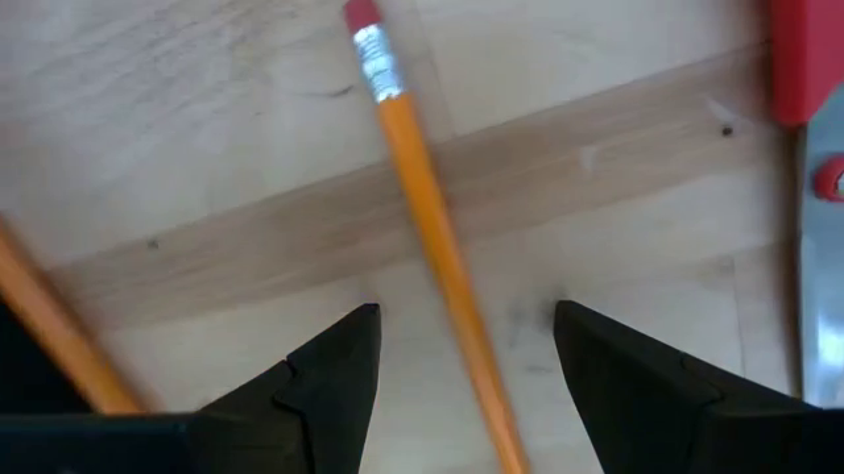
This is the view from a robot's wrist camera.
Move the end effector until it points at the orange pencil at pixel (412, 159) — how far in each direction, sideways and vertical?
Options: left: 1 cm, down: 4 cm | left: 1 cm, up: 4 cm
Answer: left: 1 cm, up: 4 cm
